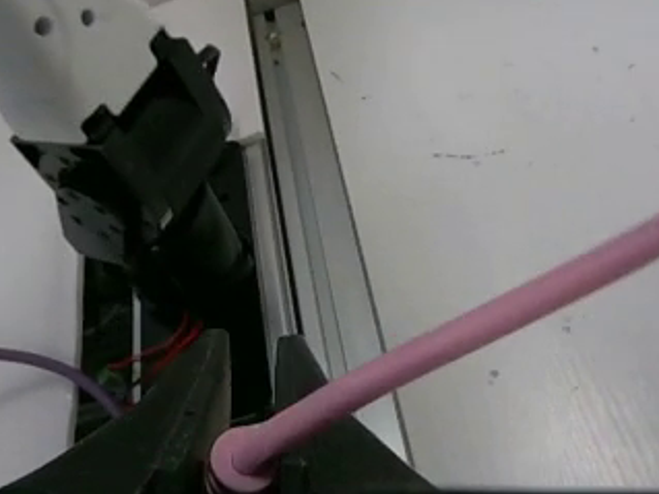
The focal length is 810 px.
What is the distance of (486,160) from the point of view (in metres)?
0.455

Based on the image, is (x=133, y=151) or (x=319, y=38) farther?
(x=319, y=38)

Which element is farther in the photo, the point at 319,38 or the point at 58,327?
the point at 319,38

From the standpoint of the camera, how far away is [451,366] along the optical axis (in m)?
0.384

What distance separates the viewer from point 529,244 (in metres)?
0.412

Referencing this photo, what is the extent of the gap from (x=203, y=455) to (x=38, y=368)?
384 millimetres

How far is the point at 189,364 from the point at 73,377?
0.342m

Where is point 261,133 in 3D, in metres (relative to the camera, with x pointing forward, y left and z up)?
(0.520, 0.044, 0.073)

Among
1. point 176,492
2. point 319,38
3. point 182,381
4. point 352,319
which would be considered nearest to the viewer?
point 176,492

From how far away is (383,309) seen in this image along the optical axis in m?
0.414

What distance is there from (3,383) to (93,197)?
17.5 cm

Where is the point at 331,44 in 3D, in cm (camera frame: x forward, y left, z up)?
(56.6, -0.1, 14.1)

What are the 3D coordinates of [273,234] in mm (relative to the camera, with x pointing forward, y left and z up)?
(468, 33, 7)

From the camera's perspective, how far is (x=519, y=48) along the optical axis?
0.504m

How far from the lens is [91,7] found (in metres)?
0.305

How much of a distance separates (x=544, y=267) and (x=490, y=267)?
0.026m

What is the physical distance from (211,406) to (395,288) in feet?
1.001

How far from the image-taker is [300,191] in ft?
1.625

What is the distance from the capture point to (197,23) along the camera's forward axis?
24.33 inches

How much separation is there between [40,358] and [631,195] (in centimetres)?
33.1

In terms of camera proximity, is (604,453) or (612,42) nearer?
(604,453)

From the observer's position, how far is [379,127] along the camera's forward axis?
19.63 inches

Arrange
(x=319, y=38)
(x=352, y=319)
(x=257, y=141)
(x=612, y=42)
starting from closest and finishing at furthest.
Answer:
1. (x=352, y=319)
2. (x=612, y=42)
3. (x=257, y=141)
4. (x=319, y=38)
